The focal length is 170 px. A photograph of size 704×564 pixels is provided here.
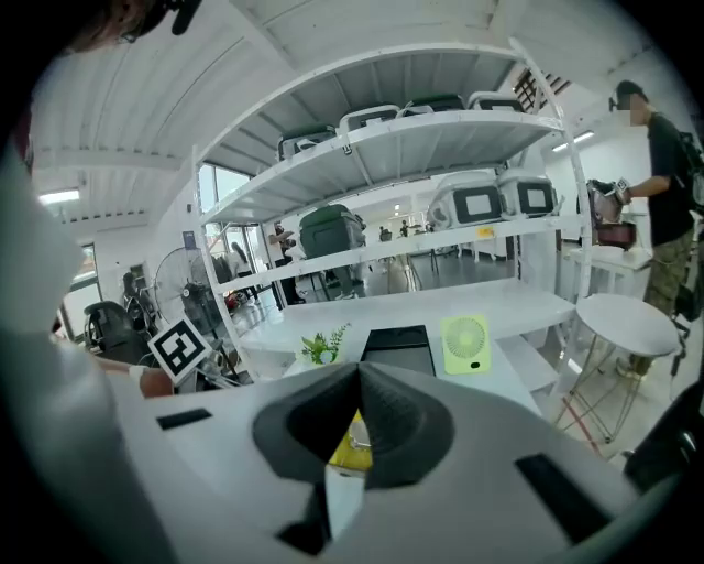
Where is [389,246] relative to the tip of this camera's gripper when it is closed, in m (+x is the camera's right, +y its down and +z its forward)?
(0.118, -0.170, 0.450)

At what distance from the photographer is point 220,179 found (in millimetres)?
3552

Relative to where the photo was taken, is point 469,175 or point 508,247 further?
point 508,247

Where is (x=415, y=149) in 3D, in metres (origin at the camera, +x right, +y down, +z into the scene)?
(0.271, -0.616, 0.637)

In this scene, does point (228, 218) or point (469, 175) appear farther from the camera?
point (228, 218)

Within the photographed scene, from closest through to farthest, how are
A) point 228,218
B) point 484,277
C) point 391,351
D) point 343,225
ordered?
point 391,351
point 343,225
point 228,218
point 484,277

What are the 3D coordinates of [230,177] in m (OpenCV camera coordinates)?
(-3.807, -3.065, 3.773)

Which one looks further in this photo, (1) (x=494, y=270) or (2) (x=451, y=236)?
(1) (x=494, y=270)

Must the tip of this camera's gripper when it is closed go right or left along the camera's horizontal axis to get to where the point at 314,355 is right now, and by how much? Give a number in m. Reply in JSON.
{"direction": "left", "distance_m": 0.121}

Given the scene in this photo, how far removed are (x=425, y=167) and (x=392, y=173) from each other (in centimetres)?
21.3

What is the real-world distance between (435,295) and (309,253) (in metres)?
0.833

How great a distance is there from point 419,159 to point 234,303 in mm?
4671

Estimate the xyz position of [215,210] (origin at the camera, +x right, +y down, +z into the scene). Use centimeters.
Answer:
(-77.6, -37.7, 69.9)

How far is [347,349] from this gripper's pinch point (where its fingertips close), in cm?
61.6

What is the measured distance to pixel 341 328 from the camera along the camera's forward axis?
591 mm

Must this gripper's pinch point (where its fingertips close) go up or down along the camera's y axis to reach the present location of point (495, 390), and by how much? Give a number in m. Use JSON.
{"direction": "down", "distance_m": 0.222}

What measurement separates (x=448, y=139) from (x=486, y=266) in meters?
3.014

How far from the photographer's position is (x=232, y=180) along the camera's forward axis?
383.8 centimetres

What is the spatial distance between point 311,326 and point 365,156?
961mm

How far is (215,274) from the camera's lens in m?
0.833

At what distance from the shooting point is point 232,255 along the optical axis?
3.822 meters

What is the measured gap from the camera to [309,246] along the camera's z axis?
33.38 inches

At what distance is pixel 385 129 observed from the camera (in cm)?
45.3

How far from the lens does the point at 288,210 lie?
1.219 metres

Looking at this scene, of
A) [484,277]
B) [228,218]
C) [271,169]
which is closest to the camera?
[271,169]

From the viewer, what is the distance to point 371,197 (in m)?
4.975

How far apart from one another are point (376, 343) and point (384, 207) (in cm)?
521.6
